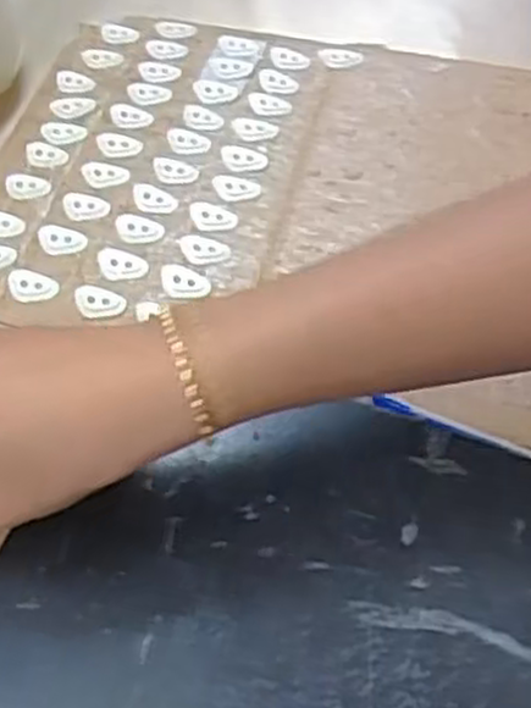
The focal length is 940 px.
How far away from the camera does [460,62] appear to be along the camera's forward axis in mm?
528

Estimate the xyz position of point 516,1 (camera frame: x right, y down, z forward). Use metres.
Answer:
(0.153, -0.215, 0.563)

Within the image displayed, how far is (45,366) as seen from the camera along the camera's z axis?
0.293 meters

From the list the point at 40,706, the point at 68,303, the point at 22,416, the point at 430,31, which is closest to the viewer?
the point at 22,416

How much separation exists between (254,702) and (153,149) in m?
0.285

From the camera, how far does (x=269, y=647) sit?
328 mm

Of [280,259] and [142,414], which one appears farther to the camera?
[280,259]

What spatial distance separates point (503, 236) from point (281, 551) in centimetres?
13.7

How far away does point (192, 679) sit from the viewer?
32.2 cm

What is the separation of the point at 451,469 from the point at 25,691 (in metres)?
0.172

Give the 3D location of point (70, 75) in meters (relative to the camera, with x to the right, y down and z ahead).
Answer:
(-0.112, -0.160, 0.521)

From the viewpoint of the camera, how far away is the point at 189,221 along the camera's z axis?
0.460 metres

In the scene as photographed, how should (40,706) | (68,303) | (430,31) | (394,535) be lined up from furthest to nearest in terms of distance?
(430,31)
(68,303)
(394,535)
(40,706)

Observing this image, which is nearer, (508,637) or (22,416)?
(22,416)

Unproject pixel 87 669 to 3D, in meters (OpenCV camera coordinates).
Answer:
(-0.060, 0.106, 0.324)

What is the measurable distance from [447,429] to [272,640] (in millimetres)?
108

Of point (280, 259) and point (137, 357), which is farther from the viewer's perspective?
point (280, 259)

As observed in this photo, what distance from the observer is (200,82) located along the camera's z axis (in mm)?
518

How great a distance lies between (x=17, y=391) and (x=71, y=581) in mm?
89

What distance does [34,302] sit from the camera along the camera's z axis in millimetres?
434

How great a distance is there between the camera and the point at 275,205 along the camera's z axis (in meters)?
0.468

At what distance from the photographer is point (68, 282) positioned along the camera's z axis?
1.440ft

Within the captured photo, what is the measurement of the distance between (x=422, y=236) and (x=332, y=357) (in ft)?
0.174
